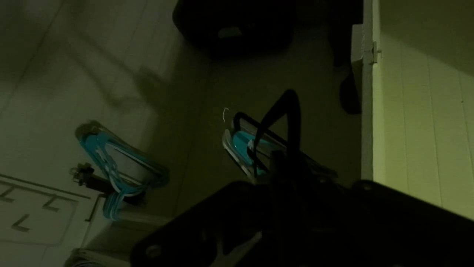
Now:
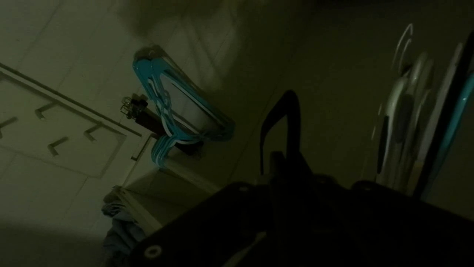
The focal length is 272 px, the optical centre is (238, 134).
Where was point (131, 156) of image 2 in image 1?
[84, 219]
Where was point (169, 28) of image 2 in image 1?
[101, 105]
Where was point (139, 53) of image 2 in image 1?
[81, 130]
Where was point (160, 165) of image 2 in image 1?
[114, 219]
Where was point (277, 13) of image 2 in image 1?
[184, 77]
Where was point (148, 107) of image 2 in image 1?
[94, 173]
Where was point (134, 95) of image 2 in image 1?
[79, 164]
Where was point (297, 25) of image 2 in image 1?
[201, 82]
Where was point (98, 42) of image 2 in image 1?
[44, 128]
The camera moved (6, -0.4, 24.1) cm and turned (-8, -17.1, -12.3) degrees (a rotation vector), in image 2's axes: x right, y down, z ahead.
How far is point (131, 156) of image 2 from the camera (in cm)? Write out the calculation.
Match in image 1: (84, 219)
Lens distortion: small
Without the rotation = (84, 219) rotated by (8, 17.1, 12.3) degrees = (172, 150)
Disparity in x = 172 - 131 = 41 px
Pixels from centre = 172 - 238 = -66 px
Depth = (focal length × move right - pixels from centre × move ahead) / disparity = (272 × 6 - (-66) × 24.1) / 41 = (1632 - (-1590.6)) / 41 = 3222.6 / 41 = 78.6 cm
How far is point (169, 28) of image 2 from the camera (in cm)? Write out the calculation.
Match in image 1: (101, 105)
Lens distortion: small
Without the rotation = (101, 105) rotated by (8, 17.1, 12.3) degrees = (201, 52)
Disparity in x = 201 - 169 = 32 px
Pixels from centre = 201 - 238 = -37 px
Depth = (focal length × move right - pixels from centre × move ahead) / disparity = (272 × 6 - (-37) × 24.1) / 32 = (1632 - (-891.7)) / 32 = 2523.7 / 32 = 78.9 cm
